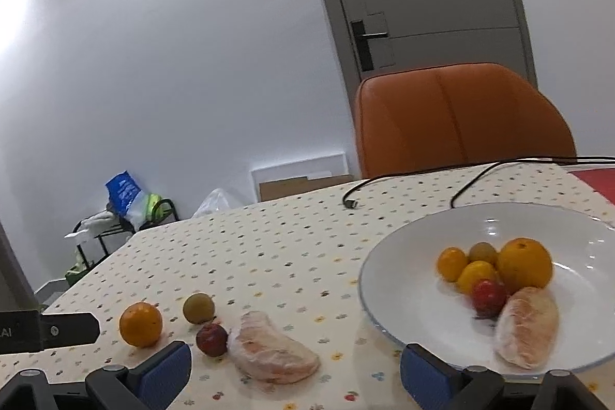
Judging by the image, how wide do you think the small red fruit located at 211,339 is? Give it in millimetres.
26 millimetres
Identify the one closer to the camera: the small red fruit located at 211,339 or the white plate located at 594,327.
The white plate
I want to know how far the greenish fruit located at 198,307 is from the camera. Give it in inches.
12.6 inches
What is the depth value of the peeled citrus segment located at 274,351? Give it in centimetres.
24.2 centimetres
